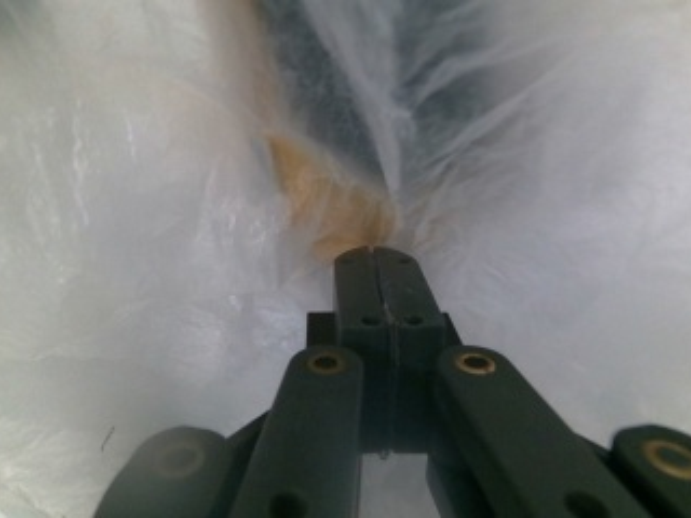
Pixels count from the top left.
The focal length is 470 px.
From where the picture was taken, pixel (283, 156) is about 6 in away.
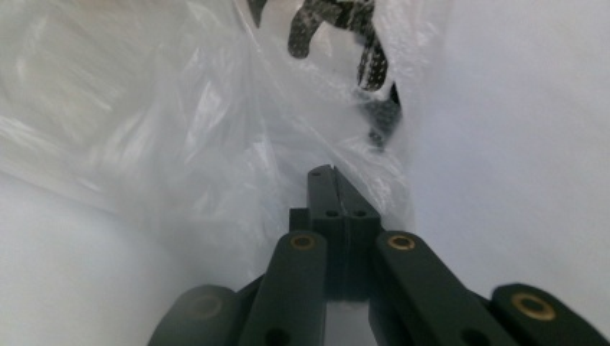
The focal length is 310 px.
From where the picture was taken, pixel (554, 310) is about 2 in away.
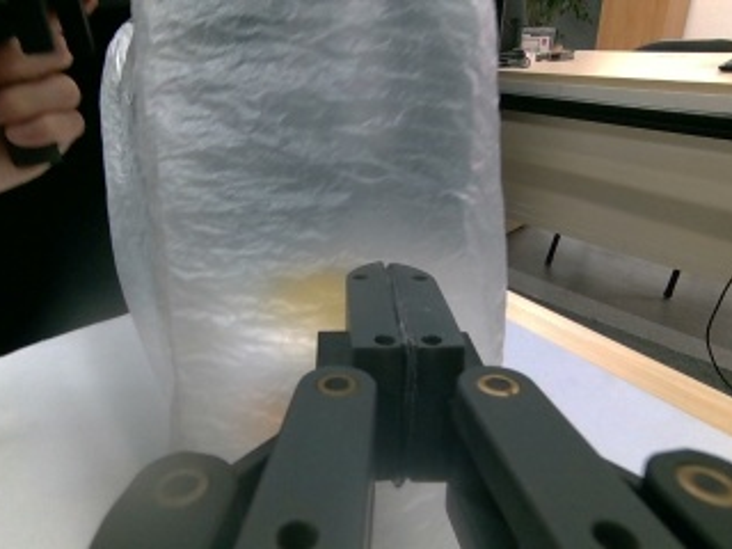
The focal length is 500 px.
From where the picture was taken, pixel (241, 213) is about 6 in away.
